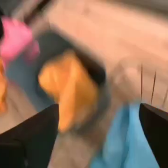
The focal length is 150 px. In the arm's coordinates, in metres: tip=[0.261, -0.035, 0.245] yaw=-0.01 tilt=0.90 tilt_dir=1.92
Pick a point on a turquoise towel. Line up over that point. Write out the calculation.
Turquoise towel: at (121, 139)
Spot straight below the gripper: (140, 142)
Error right in the picture ≈ -0.026 m
Error up in the picture ≈ 0.001 m
Picture right, in the arm's axes = (cos(yaw), sin(yaw)) = (cos(-0.01), sin(-0.01)) = (1.000, -0.010)
Picture up, in the arm's axes = (-sin(yaw), cos(yaw)) = (0.010, 1.000)
Move = error right · picture right + error up · picture up = -0.026 · (1.000, -0.010) + 0.001 · (0.010, 1.000) = (-0.026, 0.001) m
New position = tip + move = (0.261, -0.035) + (-0.026, 0.001) = (0.235, -0.034) m
Length of the move = √((-0.026)² + 0.001²) = 0.026 m
Lined up before the move (within 0.02 m)? 0.026 ≥ 0.02, so no
